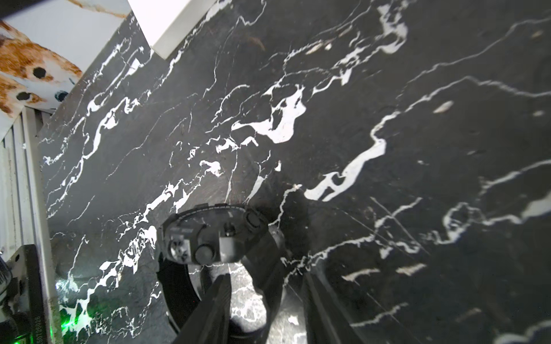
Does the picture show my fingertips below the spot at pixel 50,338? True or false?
False
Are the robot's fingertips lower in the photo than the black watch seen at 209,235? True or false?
True
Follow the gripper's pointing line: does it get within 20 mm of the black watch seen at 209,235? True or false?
False
